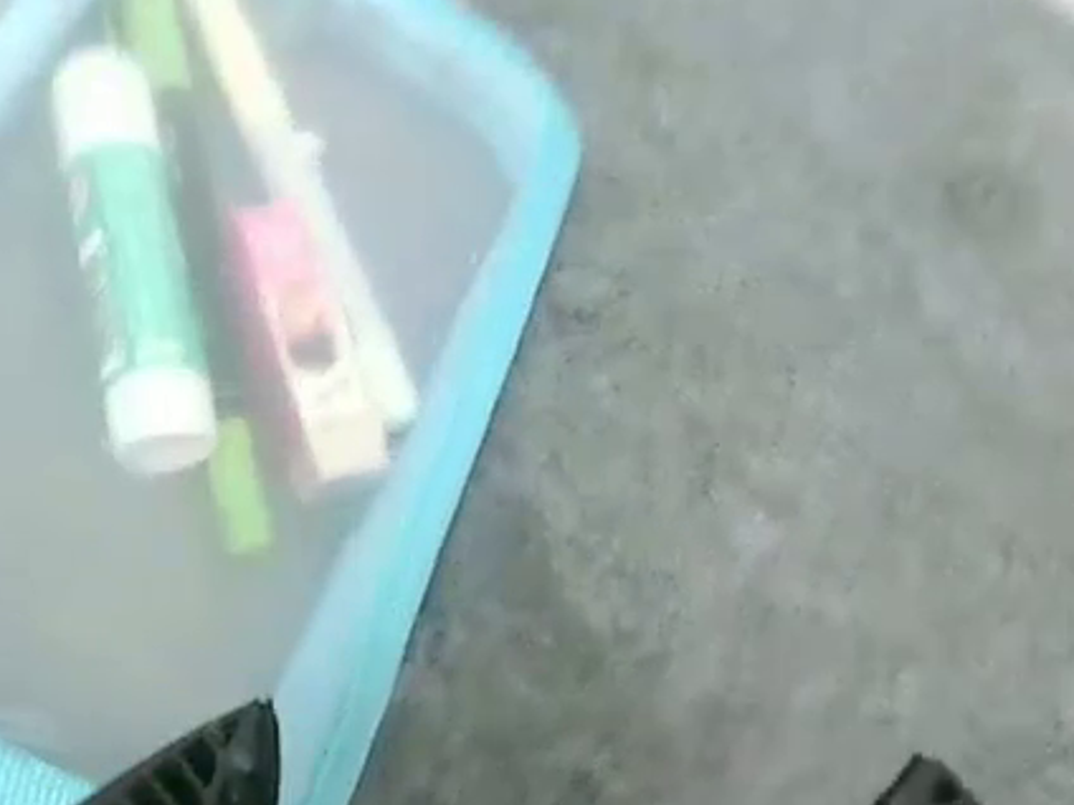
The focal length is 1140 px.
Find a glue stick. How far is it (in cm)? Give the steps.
Location: (120, 191)
Endpoints: (84, 268), (184, 251)
Apparent size = sqrt((184 - 84)^2 + (268 - 251)^2) = 101 px
True size: about 2.1 cm
Depth = focal length * true size / apparent size = 1140 * 2.1 / 101 = 23.7 cm
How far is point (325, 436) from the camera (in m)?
0.23
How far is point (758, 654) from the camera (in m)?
0.26
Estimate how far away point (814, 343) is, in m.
0.30
